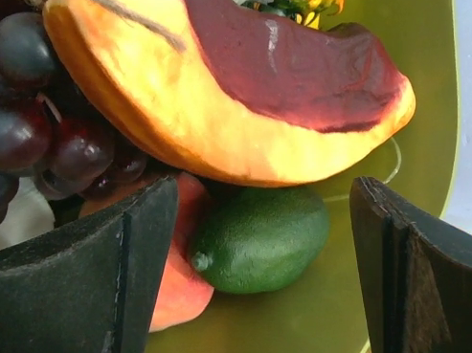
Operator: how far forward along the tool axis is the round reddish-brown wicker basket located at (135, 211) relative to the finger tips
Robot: round reddish-brown wicker basket not found
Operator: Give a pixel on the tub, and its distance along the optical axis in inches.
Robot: (427, 45), 11.5 inches
